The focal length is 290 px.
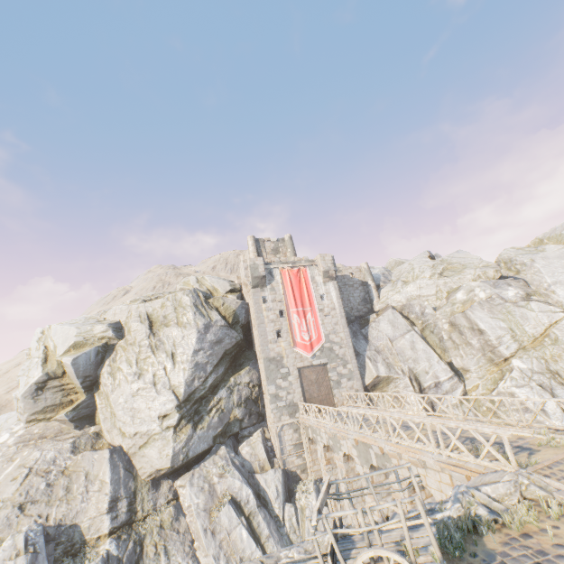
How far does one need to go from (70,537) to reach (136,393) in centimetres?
839

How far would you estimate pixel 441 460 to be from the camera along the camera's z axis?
34.5ft

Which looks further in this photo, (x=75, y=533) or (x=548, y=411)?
(x=548, y=411)

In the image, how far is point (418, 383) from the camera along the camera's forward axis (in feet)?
87.9

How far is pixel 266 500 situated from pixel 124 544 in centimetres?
898

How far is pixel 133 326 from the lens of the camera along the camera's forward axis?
85.2ft

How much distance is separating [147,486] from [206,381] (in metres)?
7.72

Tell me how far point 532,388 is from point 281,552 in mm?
24356

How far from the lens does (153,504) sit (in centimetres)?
1932

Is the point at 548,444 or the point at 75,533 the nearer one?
the point at 548,444

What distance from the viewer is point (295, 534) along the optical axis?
1976cm

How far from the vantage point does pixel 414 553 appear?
470 cm

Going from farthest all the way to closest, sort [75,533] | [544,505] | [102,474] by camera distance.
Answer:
[102,474], [75,533], [544,505]

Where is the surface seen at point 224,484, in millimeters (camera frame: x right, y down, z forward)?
(-4088, 14342, 20482)

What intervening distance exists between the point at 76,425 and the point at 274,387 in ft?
52.3

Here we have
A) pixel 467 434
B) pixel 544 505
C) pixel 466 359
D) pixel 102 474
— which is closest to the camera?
pixel 544 505

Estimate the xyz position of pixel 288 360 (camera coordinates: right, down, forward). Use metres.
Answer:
(0.56, 7.12, 26.00)

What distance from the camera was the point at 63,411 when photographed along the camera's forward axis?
23.8 m

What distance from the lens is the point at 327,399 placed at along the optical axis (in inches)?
1025

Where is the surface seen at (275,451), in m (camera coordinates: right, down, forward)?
(-0.52, 13.98, 23.78)

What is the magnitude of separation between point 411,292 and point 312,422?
62.4 feet

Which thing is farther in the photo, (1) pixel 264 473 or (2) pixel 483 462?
(1) pixel 264 473

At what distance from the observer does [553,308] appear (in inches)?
921
